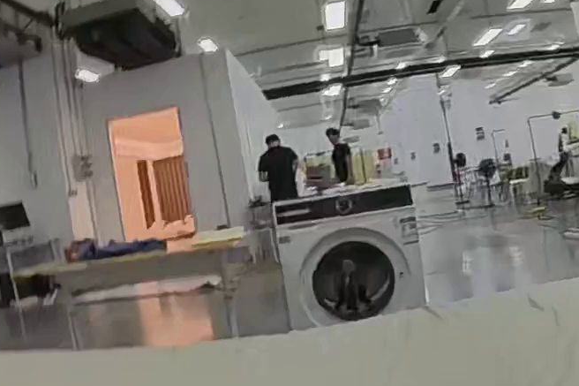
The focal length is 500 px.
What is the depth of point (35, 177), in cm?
677.9
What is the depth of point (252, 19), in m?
9.065
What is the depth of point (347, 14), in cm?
791.2
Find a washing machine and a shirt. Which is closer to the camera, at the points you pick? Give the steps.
Washing machine: at (349, 243), depth ≈ 208.4 cm
Shirt: at (279, 158), depth ≈ 622.8 cm
Depths: 208.4 < 622.8
Closer to the camera: washing machine
